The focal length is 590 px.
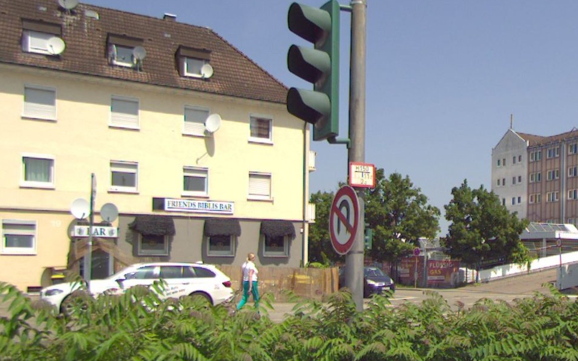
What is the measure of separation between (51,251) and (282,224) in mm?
10309

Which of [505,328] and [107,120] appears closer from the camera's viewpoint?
[505,328]

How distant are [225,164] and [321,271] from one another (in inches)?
305

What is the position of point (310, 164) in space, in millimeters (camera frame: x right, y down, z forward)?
(1316, -831, 33626)

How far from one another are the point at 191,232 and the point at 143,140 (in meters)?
4.67

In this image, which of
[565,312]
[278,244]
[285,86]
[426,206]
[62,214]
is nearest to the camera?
[285,86]

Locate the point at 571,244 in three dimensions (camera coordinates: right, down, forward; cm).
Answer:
(2480, 525, 4873)

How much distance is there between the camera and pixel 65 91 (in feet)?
94.2

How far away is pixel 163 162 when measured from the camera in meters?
29.8

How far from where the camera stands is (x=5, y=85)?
2800 centimetres

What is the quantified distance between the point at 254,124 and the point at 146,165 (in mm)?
5789

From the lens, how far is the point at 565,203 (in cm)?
7276

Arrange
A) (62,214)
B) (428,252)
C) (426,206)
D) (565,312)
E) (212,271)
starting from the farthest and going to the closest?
(426,206), (428,252), (62,214), (212,271), (565,312)

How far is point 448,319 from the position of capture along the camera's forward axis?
5.01 metres

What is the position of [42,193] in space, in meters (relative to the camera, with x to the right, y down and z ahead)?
(-10.45, 0.68, 27.95)

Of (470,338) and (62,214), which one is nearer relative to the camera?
(470,338)

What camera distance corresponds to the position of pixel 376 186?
48.9 meters

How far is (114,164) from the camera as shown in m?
29.2

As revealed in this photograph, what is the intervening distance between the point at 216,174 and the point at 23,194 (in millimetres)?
8266

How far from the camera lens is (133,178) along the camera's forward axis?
29353mm

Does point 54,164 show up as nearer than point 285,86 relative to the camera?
No

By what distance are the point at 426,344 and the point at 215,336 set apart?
1.79 meters

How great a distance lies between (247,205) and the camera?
30.9 metres
